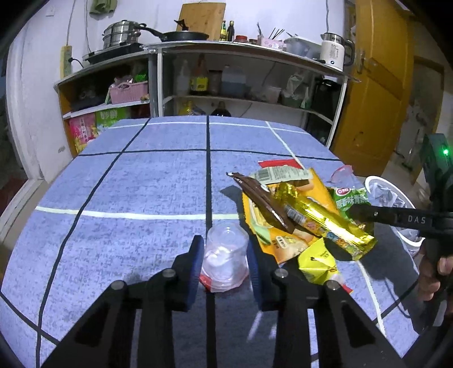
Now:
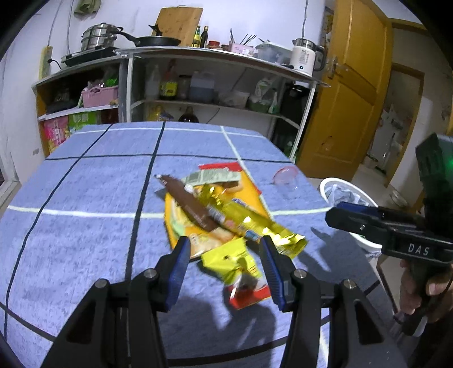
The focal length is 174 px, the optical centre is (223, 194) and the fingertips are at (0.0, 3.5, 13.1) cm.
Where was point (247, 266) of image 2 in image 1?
[331, 266]
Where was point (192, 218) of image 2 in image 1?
[272, 219]
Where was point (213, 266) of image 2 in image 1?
[308, 268]
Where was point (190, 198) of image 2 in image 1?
[269, 198]
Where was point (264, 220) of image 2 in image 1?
[340, 220]
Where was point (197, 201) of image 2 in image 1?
[273, 200]
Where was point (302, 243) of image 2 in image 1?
[371, 243]
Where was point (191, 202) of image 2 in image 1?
[271, 202]
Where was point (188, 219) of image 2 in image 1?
[266, 220]
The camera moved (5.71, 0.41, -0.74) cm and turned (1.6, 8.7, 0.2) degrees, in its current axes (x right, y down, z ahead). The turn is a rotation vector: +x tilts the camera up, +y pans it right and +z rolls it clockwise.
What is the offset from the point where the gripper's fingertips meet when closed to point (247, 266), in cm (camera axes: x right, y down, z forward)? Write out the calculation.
Match in image 1: (331, 266)
Lens distortion: too large to triangulate
Estimated depth ≈ 14.7 cm
Right of the camera ≈ 2.2 cm
Down from the camera ≈ 6.5 cm
From the fingertips = (right, down, depth) - fingertips = (2.2, 6.5, 14.7) - (0.0, 3.5, 13.1) = (2.2, 3.0, 1.6) cm
Would the fingertips close on that exact spot? no
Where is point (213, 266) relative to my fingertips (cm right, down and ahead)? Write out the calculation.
Match in image 1: (308, 268)
Lens distortion: too large to triangulate
Estimated depth ≈ 13.2 cm
Right of the camera ≈ -0.9 cm
Down from the camera ≈ 5.9 cm
From the fingertips = (right, down, depth) - fingertips = (-0.9, 5.9, 13.2) - (0.0, 3.5, 13.1) = (-0.9, 2.4, 0.1) cm
Would the fingertips close on that exact spot? no
